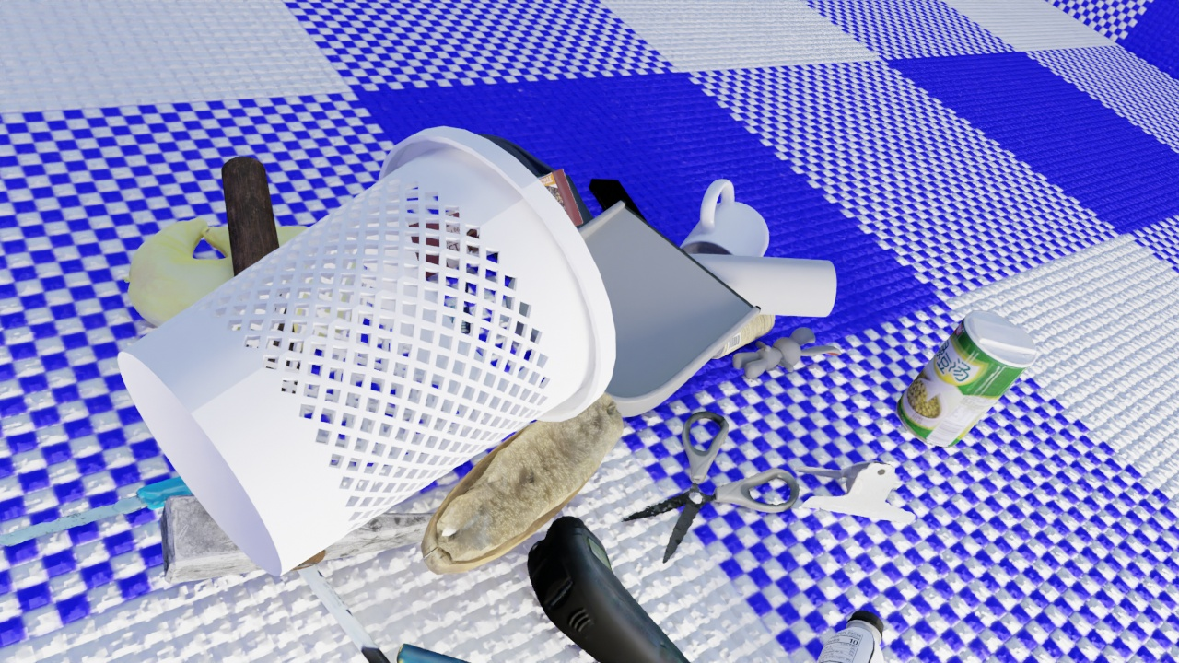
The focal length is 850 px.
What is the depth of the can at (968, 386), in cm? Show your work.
Opposite edges: (1014, 324), (917, 436)
Real size across the line of sight: about 13.5 cm
Apparent size = sqrt((1014 - 917)^2 + (436 - 324)^2) = 148 px
Distance from the camera = focal length * real size / apparent size = 850 * 13.5 / 148 = 77.5 cm
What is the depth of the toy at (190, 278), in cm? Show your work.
Opposite edges: (153, 325), (305, 226)
Real size across the line of sight: about 13.6 cm
Apparent size = sqrt((305 - 153)^2 + (325 - 226)^2) = 181 px
Distance from the camera = focal length * real size / apparent size = 850 * 13.6 / 181 = 63.9 cm
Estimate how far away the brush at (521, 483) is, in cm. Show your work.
Opposite edges: (427, 566), (615, 403)
Real size across the line of sight: about 16.3 cm
Apparent size = sqrt((615 - 427)^2 + (566 - 403)^2) = 249 px
Distance from the camera = focal length * real size / apparent size = 850 * 16.3 / 249 = 55.6 cm
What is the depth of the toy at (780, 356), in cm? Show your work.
Opposite edges: (744, 375), (836, 344)
Real size across the line of sight: about 9.2 cm
Apparent size = sqrt((836 - 744)^2 + (375 - 344)^2) = 97 px
Distance from the camera = focal length * real size / apparent size = 850 * 9.2 / 97 = 80.6 cm
